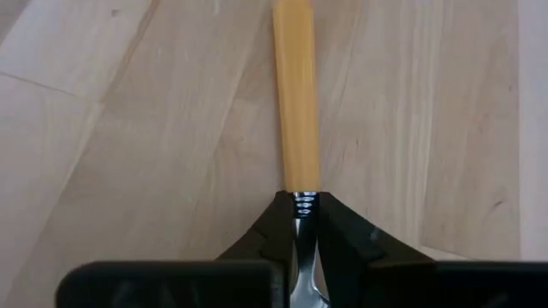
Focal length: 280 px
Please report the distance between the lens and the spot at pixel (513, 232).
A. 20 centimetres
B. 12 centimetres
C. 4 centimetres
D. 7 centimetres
B
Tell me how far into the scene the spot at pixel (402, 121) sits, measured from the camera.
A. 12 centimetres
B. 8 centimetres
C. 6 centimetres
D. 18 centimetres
A
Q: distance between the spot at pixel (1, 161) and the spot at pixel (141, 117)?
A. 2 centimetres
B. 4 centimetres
B
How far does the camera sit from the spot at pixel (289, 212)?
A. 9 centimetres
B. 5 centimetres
A
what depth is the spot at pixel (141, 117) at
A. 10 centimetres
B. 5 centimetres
A
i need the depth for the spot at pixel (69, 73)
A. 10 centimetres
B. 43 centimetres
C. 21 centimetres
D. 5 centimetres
A
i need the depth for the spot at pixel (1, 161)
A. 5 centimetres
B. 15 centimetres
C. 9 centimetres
C
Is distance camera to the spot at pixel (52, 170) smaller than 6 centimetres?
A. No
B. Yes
A
